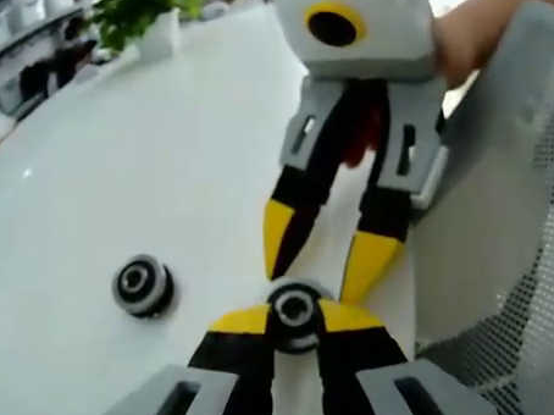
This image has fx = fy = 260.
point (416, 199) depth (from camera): 11cm
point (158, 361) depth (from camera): 13cm
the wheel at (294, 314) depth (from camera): 13cm
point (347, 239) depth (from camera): 17cm
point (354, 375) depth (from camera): 6cm
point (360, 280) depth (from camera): 12cm
